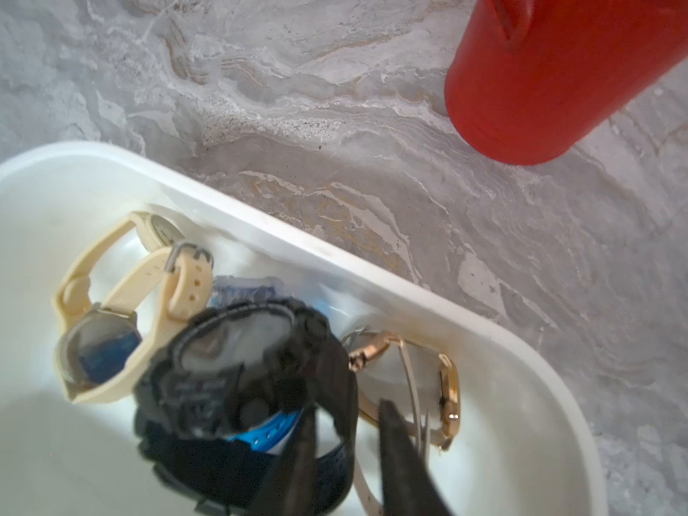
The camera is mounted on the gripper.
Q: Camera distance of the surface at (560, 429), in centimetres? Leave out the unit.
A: 9.5
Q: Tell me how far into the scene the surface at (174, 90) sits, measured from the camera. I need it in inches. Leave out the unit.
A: 7.8
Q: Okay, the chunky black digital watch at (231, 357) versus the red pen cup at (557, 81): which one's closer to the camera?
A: chunky black digital watch
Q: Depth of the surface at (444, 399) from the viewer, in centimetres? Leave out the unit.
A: 13.0
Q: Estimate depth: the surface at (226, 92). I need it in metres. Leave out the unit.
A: 0.195
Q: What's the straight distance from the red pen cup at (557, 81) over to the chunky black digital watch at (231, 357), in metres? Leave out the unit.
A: 0.168
